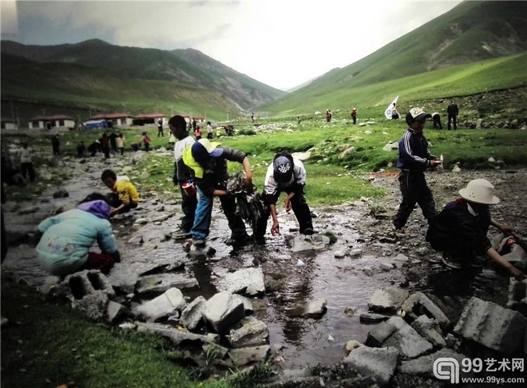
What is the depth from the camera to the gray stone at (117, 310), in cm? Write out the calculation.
Edges: (112, 300), (112, 322)
Real size parallel to the image plane: about 25.8 cm
Apparent size = 322 - 300 = 22 px
Focal length: about 330 px
Distance = focal length * real size / apparent size = 330 * 25.8 / 22 = 387.0 cm
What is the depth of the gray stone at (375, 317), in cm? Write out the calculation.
Edges: (359, 318), (388, 316)
Real size parallel to the image plane: about 37.3 cm
Apparent size = sqrt((388 - 359)^2 + (318 - 316)^2) = 29 px
Distance = focal length * real size / apparent size = 330 * 37.3 / 29 = 424.4 cm
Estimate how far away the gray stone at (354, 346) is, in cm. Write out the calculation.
Edges: (345, 353), (362, 343)
Real size parallel to the image plane: about 21.1 cm
Apparent size = sqrt((362 - 345)^2 + (353 - 343)^2) = 20 px
Distance = focal length * real size / apparent size = 330 * 21.1 / 20 = 348.2 cm
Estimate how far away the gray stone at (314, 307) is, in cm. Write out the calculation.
Edges: (304, 307), (326, 307)
Real size parallel to the image plane: about 29.9 cm
Apparent size = 326 - 304 = 22 px
Distance = focal length * real size / apparent size = 330 * 29.9 / 22 = 448.5 cm
